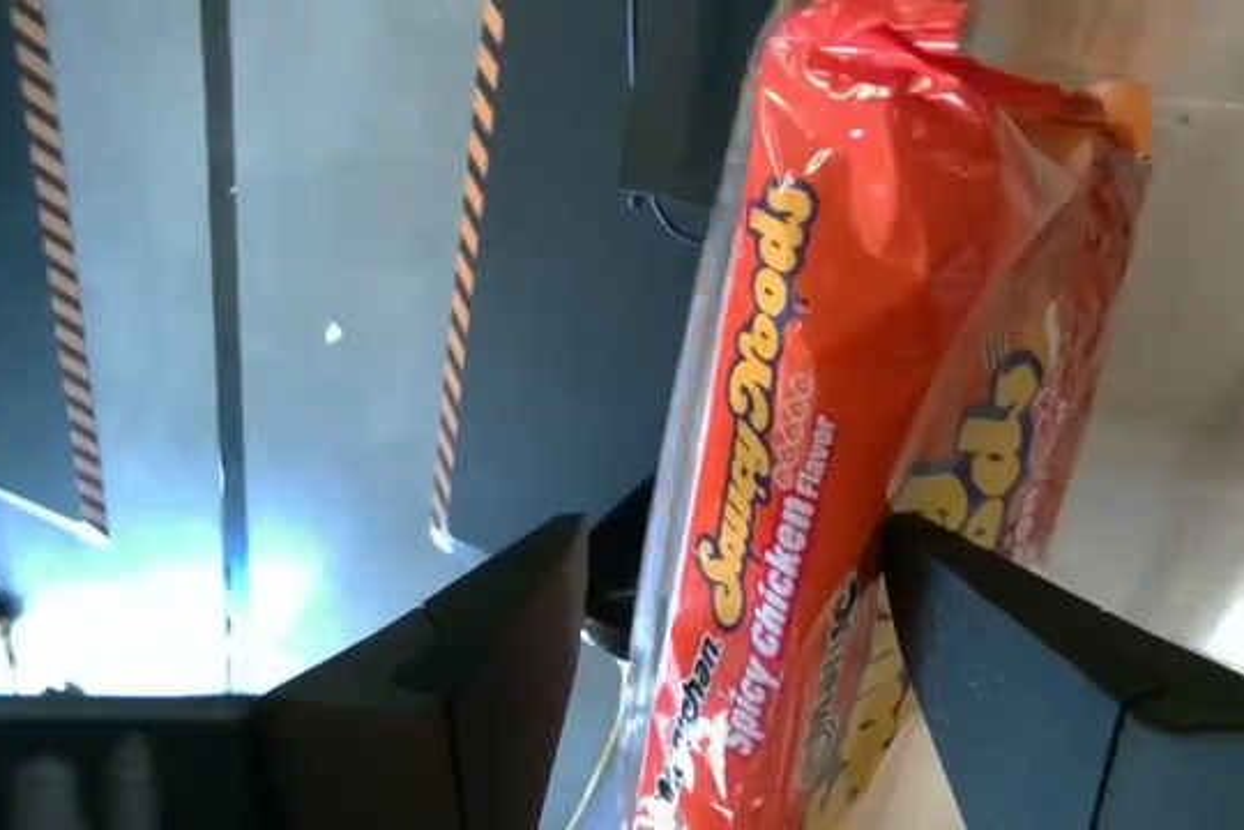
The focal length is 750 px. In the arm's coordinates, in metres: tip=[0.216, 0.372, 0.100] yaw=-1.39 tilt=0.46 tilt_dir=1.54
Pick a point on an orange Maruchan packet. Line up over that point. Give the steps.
Orange Maruchan packet: at (915, 252)
Where the gripper would land: (746, 551)
Offset right in the picture ≈ 0.021 m
Offset up in the picture ≈ 0.043 m
Picture right, in the arm's axes = (cos(yaw), sin(yaw)) = (cos(-1.39), sin(-1.39)) = (0.180, -0.984)
Picture up, in the arm's axes = (-sin(yaw), cos(yaw)) = (0.984, 0.180)
Move = offset right · picture right + offset up · picture up = 0.021 · (0.180, -0.984) + 0.043 · (0.984, 0.180) = (0.046, -0.013) m
Target = tip + move = (0.216, 0.372) + (0.046, -0.013) = (0.262, 0.359) m
Distance to move = √(0.046² + (-0.013)²) = 0.048 m
Lined up before moving (within 0.02 m)? 0.048 ≥ 0.02, so no
